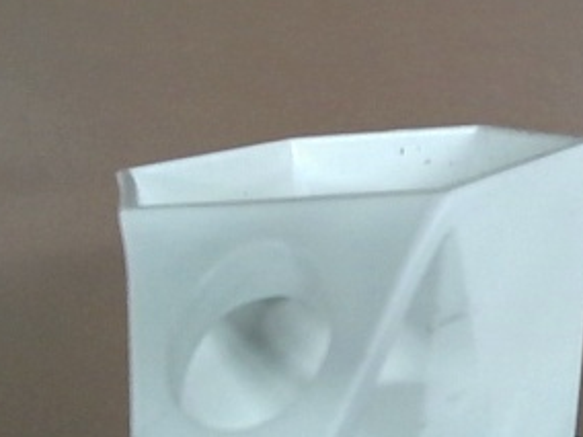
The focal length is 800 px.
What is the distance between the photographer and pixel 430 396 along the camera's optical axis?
119mm

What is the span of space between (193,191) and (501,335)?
0.072 m

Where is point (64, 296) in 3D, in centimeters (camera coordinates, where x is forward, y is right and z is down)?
(48.9, -12.9, 4.5)

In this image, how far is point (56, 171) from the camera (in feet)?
1.597

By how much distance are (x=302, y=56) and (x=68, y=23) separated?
0.444 ft

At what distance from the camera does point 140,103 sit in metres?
0.482

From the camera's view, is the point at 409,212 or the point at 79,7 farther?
the point at 79,7

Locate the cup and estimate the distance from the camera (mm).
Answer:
(378,316), 110 mm

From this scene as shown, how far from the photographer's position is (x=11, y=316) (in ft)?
1.613

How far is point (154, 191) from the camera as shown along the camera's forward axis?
16.0 cm

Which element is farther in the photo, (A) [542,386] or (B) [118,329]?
(B) [118,329]

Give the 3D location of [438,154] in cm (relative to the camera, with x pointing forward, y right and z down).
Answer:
(18.0, 3.4, -1.5)

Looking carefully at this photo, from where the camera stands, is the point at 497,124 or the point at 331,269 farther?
the point at 497,124

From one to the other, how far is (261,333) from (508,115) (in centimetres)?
38.1

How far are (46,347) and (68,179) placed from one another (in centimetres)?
9.9

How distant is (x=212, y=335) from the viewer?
0.119 metres

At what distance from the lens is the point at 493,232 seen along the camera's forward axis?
0.116 metres

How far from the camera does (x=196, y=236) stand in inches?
4.77
